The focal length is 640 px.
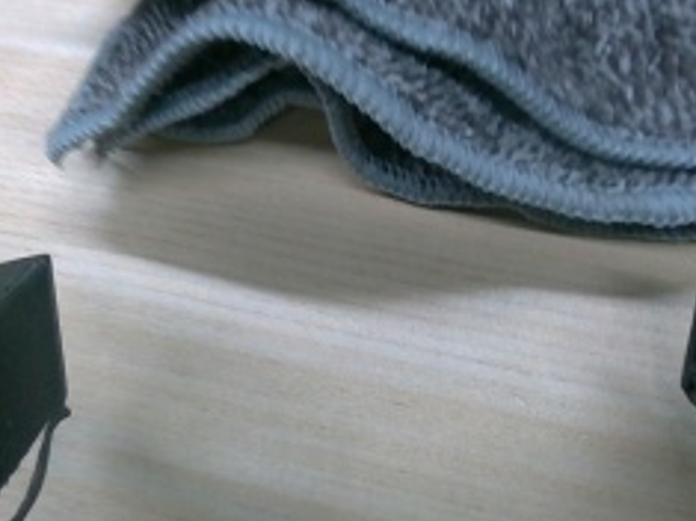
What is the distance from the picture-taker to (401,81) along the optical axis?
96 millimetres

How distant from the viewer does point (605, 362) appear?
0.108 m

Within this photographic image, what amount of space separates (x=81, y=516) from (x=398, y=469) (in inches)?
1.97

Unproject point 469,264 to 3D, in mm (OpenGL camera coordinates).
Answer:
(21, -1, -115)

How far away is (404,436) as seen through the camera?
104mm

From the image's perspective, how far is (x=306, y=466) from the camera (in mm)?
103

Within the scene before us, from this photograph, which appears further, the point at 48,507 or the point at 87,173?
the point at 87,173

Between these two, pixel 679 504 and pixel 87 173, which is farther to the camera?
pixel 87 173

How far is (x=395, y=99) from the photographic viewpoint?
0.308 feet

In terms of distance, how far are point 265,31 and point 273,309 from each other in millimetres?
48

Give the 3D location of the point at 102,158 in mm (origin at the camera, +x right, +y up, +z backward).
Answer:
(-50, 21, -126)

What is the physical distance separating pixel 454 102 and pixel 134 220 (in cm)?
6.3

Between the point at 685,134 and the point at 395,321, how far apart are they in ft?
0.183

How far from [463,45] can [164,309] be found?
0.220ft

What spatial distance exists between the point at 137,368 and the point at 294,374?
0.089ft

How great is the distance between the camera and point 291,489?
0.101 meters

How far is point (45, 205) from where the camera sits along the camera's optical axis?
12.3cm

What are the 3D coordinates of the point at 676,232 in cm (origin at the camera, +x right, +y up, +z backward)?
(5.6, 0.5, -11.3)

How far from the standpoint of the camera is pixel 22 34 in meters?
0.140

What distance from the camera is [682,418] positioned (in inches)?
4.09
